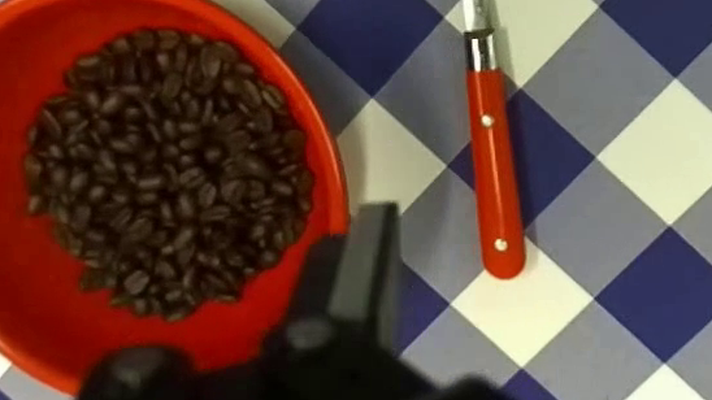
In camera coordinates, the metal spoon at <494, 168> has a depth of 364 millimeters.
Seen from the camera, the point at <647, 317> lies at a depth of 387 millimeters.
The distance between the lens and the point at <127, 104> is 386 millimeters.
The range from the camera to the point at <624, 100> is 361 millimeters.
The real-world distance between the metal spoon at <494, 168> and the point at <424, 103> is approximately 40 millimeters.
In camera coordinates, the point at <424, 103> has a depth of 378 millimeters.
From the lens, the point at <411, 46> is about 372 millimeters away.
